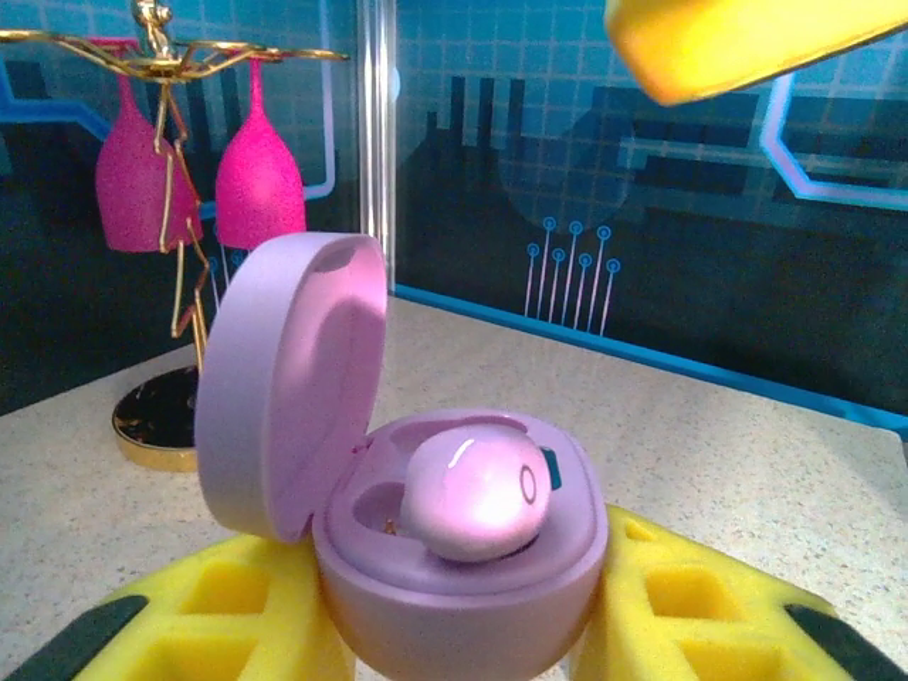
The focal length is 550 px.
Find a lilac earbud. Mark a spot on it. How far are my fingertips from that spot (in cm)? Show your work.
Where the fingertips would meet: at (461, 542), depth ≈ 9.3 cm
Lilac earbud: at (477, 488), depth ≈ 5.7 cm
Forward = object depth - fingertip depth = 5.7 - 9.3 = -3.6 cm
Right of the fingertips ≈ 0.1 cm
Down from the fingertips ≈ -1.9 cm
Straight-line distance = sqrt(forward^2 + right^2 + down^2) = sqrt((-3.6)^2 + 0.1^2 + (-1.9)^2) = 4.1 cm
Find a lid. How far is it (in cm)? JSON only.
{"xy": [329, 280], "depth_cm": 7.8}
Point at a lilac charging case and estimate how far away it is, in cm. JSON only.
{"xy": [294, 464], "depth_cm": 6.8}
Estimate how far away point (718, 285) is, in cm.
63.4
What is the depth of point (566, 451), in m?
0.088
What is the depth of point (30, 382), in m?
0.509
